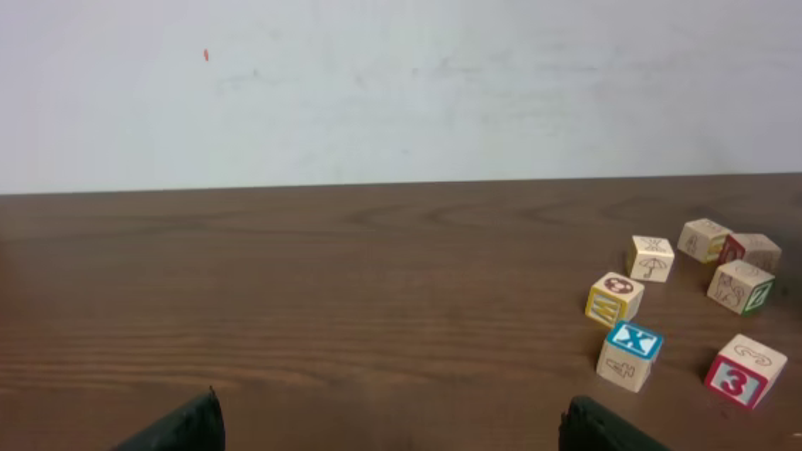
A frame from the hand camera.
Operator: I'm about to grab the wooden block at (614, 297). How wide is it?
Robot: roughly 3.7 cm
